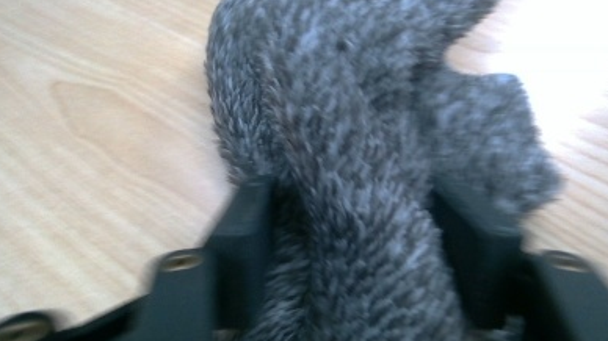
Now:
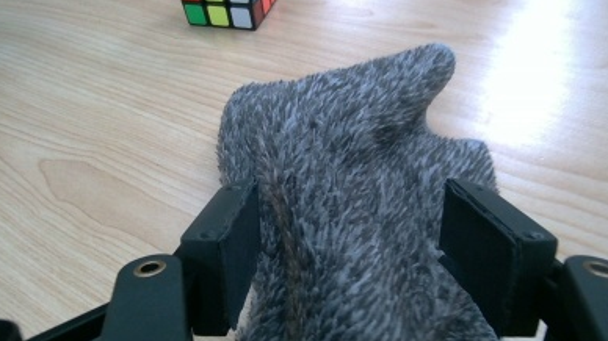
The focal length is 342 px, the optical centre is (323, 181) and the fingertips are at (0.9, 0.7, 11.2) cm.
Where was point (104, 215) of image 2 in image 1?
[133, 161]
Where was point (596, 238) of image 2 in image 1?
out of view
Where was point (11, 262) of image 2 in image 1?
[20, 208]
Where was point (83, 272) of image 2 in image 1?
[109, 233]
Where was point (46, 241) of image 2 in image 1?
[62, 187]
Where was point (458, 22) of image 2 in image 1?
out of view
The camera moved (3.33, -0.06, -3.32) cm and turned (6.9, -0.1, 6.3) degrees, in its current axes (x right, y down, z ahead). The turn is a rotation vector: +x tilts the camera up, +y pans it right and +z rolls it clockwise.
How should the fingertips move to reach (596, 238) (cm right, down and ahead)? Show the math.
Same point in image 1: out of view, so can't triangulate
Depth ≈ 14.3 cm
Right of the camera = (x − centre x) × depth / focal length = (596 − 323) × 14.3 / 342 = 11.4 cm
Down from the camera = (y − centre y) × depth / focal length = (238 − 181) × 14.3 / 342 = 2.4 cm
Offset = (right, down, depth) − fingertips = (11.4, 2.4, 14.3) − (0.9, 0.7, 11.2) = (10.5, 1.7, 3.1) cm
Between the fingers? no
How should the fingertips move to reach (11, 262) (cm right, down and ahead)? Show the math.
Same point in image 1: (20, 208)
Lens distortion: small
With the camera's turn undone = (20, 208) rotated by (-6.9, 0.1, -6.3) degrees = (21, 284)
Disparity in y = 284 − 262 = 22 px
Pixels from centre = 284 − 181 = 103 px
Depth = (focal length × move down − pixels from centre × move ahead) / disparity = (342 × (-0.06) − 103 × (-3.32)) / 22 = (-20.52 − (-341.96)) / 22 = 321.44 / 22 = 14.6 cm
Right of the camera = (x − centre x) × depth / focal length = (11 − 323) × 14.6 / 342 = -13.3 cm
Down from the camera = (y − centre y) × depth / focal length = (262 − 181) × 14.6 / 342 = 3.5 cm
Offset = (right, down, depth) − fingertips = (-13.3, 3.5, 14.6) − (0.9, 0.7, 11.2) = (-14.2, 2.8, 3.4) cm
Between the fingers? no
